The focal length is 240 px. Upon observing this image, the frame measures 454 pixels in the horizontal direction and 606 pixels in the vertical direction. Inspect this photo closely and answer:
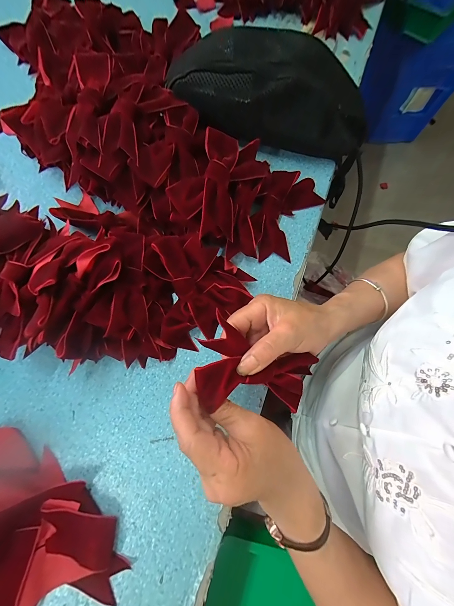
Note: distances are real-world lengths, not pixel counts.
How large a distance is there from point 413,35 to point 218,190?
98.8 centimetres

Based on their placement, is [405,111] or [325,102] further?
[405,111]

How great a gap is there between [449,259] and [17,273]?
1.434 feet

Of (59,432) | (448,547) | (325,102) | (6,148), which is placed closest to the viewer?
(448,547)

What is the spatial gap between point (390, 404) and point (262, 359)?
0.112 metres

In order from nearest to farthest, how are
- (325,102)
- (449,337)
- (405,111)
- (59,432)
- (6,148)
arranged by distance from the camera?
(449,337) < (59,432) < (325,102) < (6,148) < (405,111)

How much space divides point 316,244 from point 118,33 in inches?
30.38

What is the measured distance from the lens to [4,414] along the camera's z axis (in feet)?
0.903

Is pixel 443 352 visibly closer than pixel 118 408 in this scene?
Yes

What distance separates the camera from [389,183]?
110.8cm

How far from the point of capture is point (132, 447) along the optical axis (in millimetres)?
267

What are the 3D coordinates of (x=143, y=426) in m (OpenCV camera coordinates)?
(-0.093, 0.137, 0.273)

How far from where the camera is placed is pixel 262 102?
30.2 centimetres

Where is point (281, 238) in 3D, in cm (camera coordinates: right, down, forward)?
(7.1, -8.3, 31.9)

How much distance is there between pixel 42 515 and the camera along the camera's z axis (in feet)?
0.773

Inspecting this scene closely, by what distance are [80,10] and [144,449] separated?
61.8 centimetres

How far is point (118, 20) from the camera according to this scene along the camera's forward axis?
0.384m

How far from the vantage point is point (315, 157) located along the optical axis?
0.349 metres

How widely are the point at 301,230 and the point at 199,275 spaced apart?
0.503ft

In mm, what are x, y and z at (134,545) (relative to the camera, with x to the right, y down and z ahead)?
(-93, 244, 246)

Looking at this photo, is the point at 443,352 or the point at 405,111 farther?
the point at 405,111

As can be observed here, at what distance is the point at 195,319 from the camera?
281 mm

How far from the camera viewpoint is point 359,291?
0.283 metres
